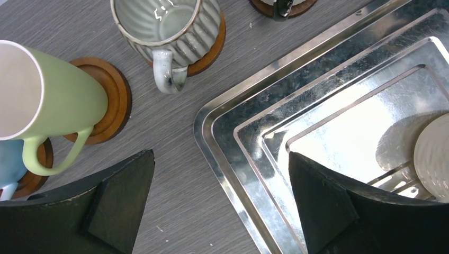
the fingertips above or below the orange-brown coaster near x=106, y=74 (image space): Below
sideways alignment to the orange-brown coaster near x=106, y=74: Left 6 inches
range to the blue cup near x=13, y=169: 11 inches
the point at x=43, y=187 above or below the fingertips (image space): Below
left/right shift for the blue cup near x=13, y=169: Left 10 inches
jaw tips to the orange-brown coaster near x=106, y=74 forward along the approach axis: 6 inches
